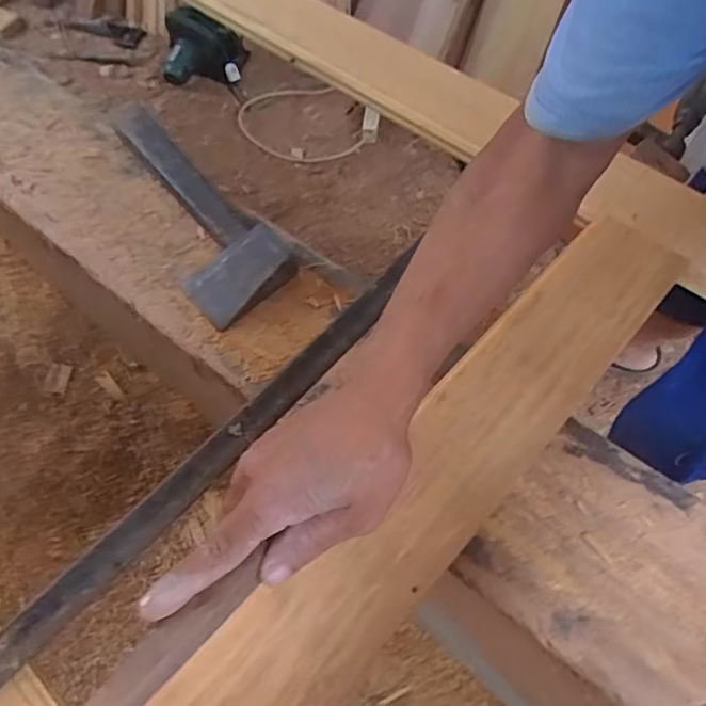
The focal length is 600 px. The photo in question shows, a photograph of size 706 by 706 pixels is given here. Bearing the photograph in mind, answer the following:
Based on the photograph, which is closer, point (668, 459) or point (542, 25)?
point (668, 459)

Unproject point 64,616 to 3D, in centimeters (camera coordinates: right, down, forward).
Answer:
(-20.5, 18.7, 42.3)

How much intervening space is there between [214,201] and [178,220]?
0.154 feet

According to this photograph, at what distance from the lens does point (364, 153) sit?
167.5cm

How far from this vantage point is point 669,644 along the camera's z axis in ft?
1.490

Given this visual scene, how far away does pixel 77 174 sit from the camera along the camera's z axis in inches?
28.03

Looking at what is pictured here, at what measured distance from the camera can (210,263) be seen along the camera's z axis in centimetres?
62.6

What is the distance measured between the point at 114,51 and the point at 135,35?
10.4cm

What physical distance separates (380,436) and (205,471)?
0.203 metres

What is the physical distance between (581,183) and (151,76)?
5.796 feet

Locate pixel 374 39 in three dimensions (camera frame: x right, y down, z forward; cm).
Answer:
(2.9, -41.6, 79.2)

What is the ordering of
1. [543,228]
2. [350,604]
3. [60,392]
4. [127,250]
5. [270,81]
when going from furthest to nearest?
[270,81], [60,392], [127,250], [350,604], [543,228]

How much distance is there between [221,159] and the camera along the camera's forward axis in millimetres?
1621

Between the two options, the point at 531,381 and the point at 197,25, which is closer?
the point at 531,381

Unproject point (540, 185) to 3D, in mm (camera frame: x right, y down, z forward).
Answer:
(117, -105, 372)

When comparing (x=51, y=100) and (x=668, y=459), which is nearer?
(x=668, y=459)

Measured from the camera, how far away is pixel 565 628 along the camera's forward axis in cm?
45.9

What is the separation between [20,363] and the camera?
0.921 meters

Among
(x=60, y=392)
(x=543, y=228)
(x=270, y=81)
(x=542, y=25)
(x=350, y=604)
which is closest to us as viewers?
(x=543, y=228)

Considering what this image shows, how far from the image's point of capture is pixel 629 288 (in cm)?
58.2

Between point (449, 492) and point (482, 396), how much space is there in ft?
0.309

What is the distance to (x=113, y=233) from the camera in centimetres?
66.6

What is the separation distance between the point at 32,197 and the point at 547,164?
58.6cm
